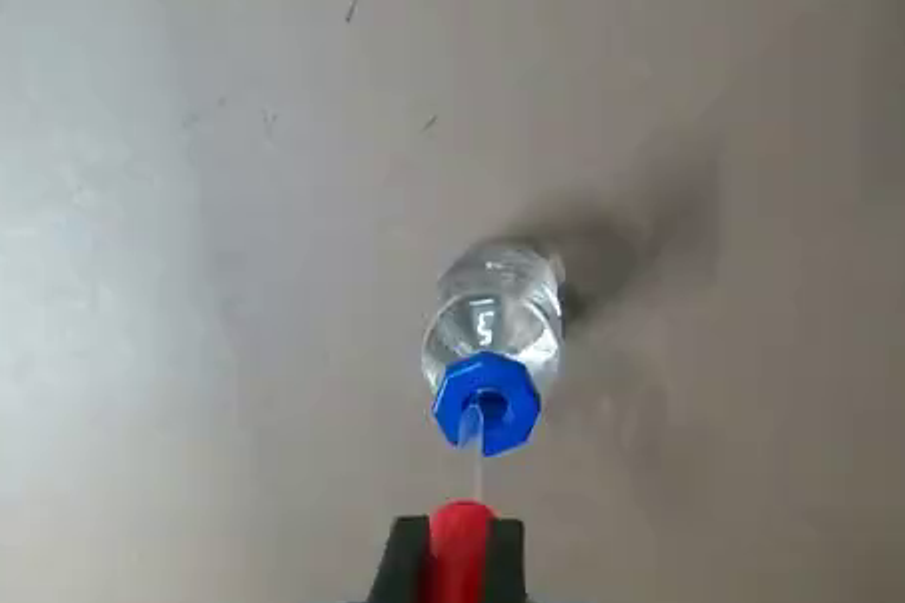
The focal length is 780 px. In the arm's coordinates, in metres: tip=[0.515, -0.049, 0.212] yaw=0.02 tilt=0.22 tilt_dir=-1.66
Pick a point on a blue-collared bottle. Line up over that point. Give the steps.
Blue-collared bottle: at (492, 326)
Going straight down, the gripper lands at: (491, 295)
Gap right in the picture ≈ 0.001 m
Gap up in the picture ≈ -0.007 m
Picture right, in the arm's axes = (cos(yaw), sin(yaw)) = (cos(0.02), sin(0.02)) = (1.000, 0.020)
Picture up, in the arm's axes = (-sin(yaw), cos(yaw)) = (-0.020, 1.000)
Move = gap right × picture right + gap up × picture up = 0.001 × (1.000, 0.020) + (-0.007) × (-0.020, 1.000) = (0.001, -0.007) m
New position = tip + move = (0.515, -0.049) + (0.001, -0.007) = (0.516, -0.056) m
Distance to move = √(0.001² + (-0.007)²) = 0.007 m
Lined up already (within 0.02 m)? 0.007 < 0.02, so yes
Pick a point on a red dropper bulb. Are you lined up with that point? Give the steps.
Red dropper bulb: at (454, 594)
Going straight down, the gripper lands at: (491, 295)
Gap right in the picture ≈ 0.001 m
Gap up in the picture ≈ 0.009 m (measured in the arm's xy plane; from this camera angle, the point appears below the landing spot)
Picture right, in the arm's axes = (cos(yaw), sin(yaw)) = (cos(0.02), sin(0.02)) = (1.000, 0.020)
Picture up, in the arm's axes = (-sin(yaw), cos(yaw)) = (-0.020, 1.000)
Move = gap right × picture right + gap up × picture up = 0.001 × (1.000, 0.020) + 0.009 × (-0.020, 1.000) = (0.001, 0.009) m
New position = tip + move = (0.515, -0.049) + (0.001, 0.009) = (0.516, -0.040) m
Distance to move = √(0.001² + 0.009²) = 0.009 m
Lined up (within 0.02 m)? 0.009 < 0.02, so yes
